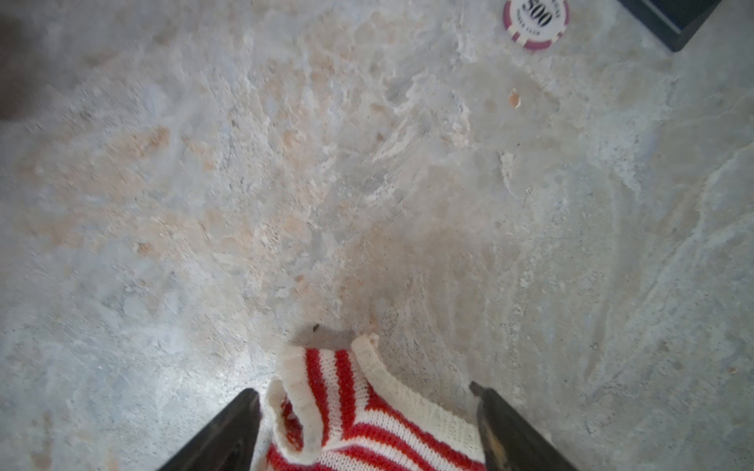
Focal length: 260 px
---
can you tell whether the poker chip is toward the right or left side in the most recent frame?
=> right
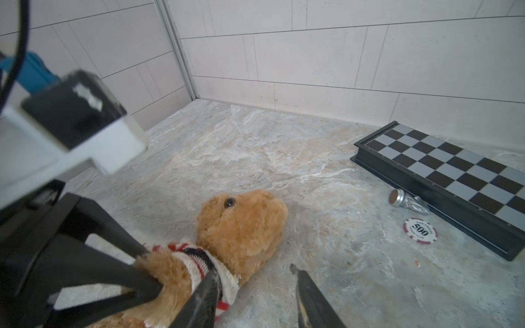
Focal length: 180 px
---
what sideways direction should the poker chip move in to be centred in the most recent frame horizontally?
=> left
